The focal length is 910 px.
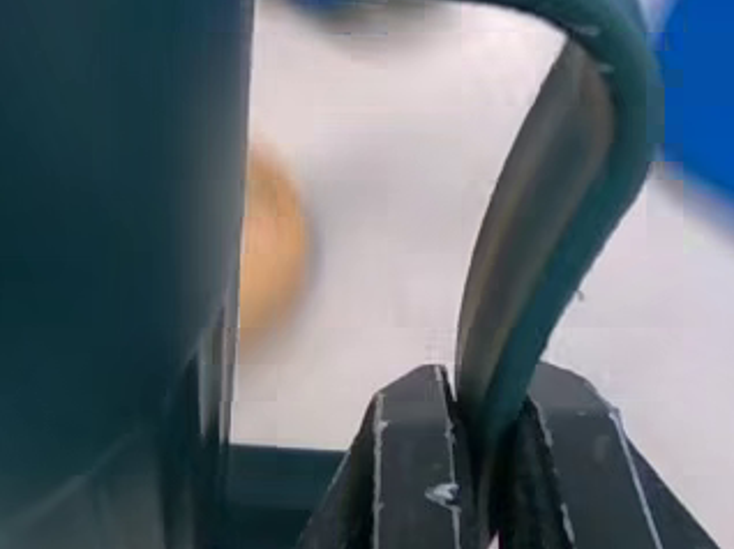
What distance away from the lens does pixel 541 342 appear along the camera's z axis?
7.5 centimetres

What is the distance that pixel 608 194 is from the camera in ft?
0.213

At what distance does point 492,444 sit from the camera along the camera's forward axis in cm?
8.0

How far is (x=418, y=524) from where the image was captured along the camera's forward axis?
66mm

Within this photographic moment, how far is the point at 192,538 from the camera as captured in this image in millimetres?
94

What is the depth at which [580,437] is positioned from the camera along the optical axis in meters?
0.073

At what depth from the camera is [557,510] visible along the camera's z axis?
6.8 cm

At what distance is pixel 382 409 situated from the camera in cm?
7.7

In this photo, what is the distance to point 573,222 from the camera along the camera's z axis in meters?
0.067
